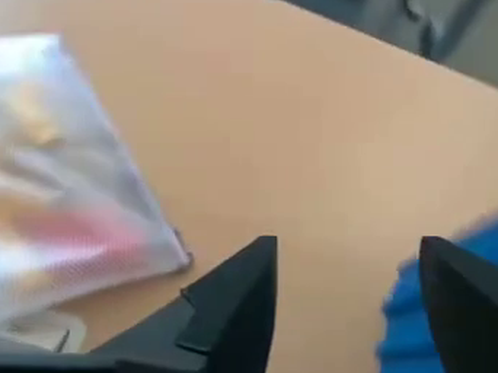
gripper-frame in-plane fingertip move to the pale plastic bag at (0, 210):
Left: 25.6 cm and down: 10.0 cm
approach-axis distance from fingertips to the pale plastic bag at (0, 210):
24.9 cm
